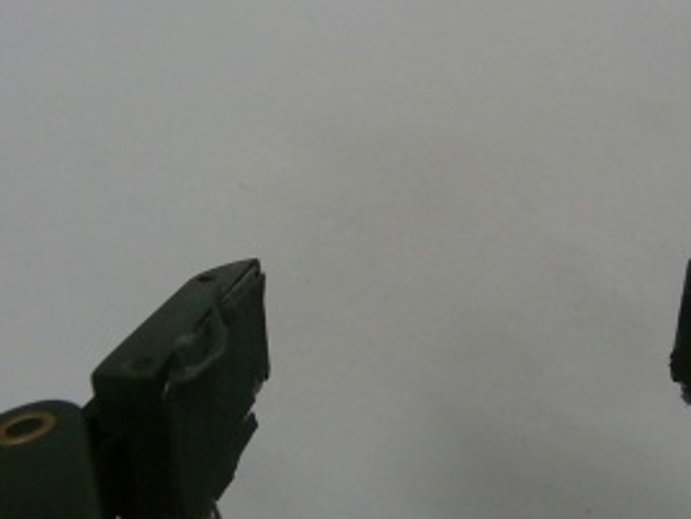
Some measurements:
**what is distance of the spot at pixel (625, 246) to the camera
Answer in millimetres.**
167 millimetres.

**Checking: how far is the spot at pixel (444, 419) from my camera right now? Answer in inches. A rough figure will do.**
6 inches.

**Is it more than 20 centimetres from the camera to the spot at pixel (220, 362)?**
No.

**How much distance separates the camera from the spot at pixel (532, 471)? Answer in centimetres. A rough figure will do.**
14 centimetres.

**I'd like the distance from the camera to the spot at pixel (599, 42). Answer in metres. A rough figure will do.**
0.21 metres.

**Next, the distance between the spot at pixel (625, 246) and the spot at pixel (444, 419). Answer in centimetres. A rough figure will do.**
8 centimetres.

